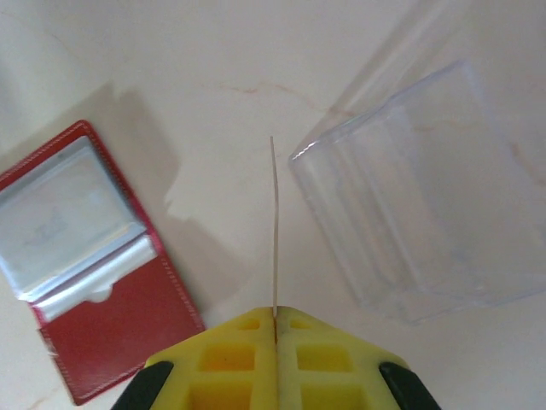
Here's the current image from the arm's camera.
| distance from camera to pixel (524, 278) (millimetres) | 196 |
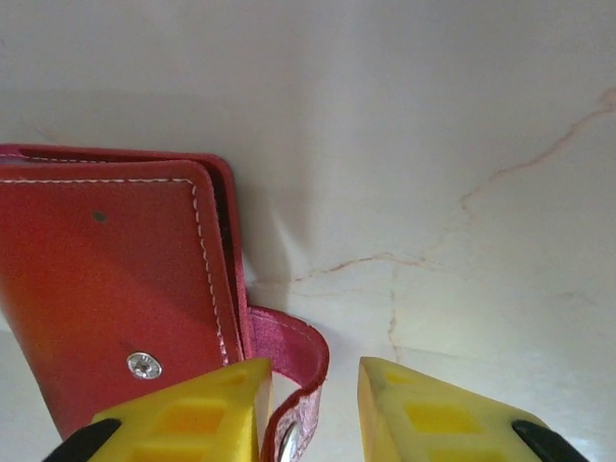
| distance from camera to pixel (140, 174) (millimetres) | 78 |
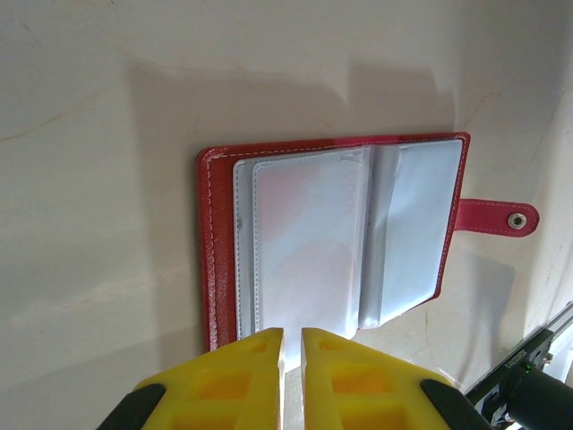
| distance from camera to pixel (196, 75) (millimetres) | 106 |
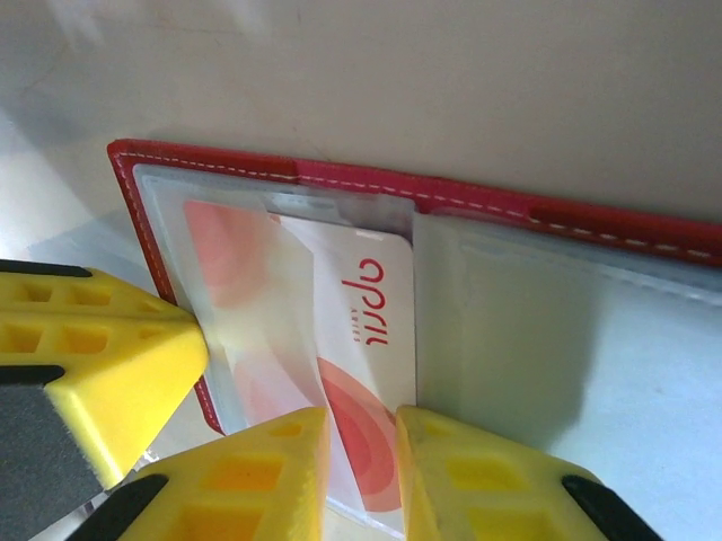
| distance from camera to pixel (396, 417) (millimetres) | 93 |
